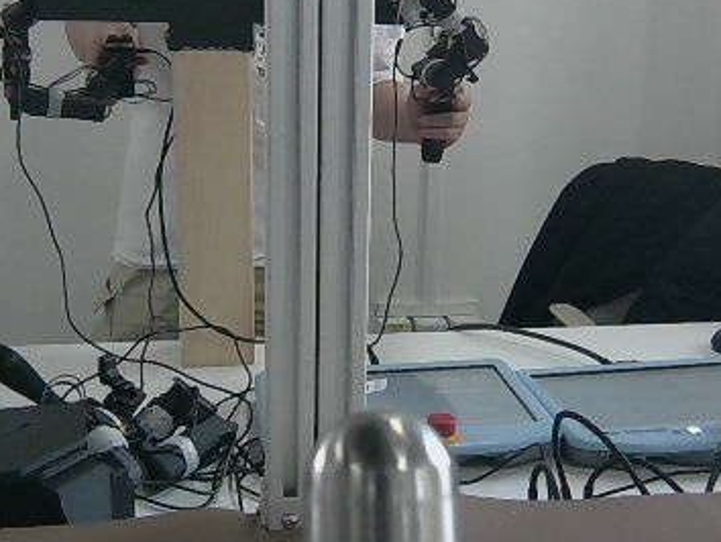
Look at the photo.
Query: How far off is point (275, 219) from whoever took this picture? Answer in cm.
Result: Approximately 56.0 centimeters
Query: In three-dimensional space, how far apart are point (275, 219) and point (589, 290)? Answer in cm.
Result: Approximately 152.2 centimeters
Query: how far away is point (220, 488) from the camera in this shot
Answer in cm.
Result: Approximately 89.1 centimeters
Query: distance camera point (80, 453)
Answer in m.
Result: Approximately 0.684 meters
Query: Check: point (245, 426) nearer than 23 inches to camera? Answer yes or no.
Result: No
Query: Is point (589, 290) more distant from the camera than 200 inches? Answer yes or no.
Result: No
